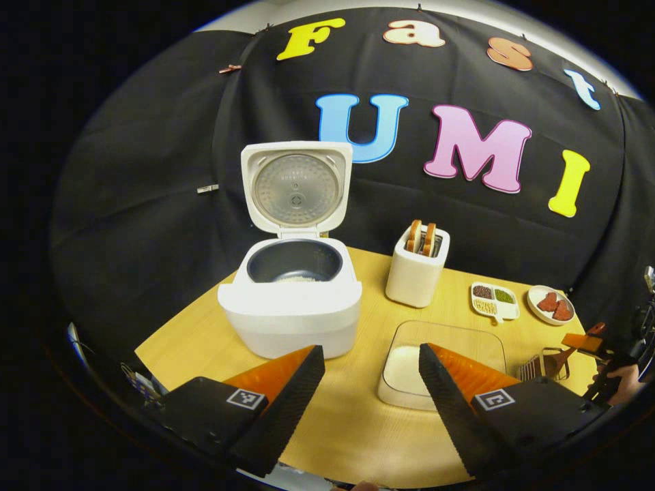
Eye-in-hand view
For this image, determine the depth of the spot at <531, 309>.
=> roughly 41.3cm
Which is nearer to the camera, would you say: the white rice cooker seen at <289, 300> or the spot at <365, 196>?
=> the white rice cooker seen at <289, 300>
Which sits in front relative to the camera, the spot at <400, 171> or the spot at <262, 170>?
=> the spot at <262, 170>
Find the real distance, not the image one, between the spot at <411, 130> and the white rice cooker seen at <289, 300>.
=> roughly 66.1cm
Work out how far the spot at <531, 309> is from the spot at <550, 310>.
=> roughly 8.2cm
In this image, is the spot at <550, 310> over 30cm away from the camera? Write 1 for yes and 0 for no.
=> 1
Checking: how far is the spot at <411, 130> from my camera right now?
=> roughly 57.7cm
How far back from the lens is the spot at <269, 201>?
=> roughly 49.8cm
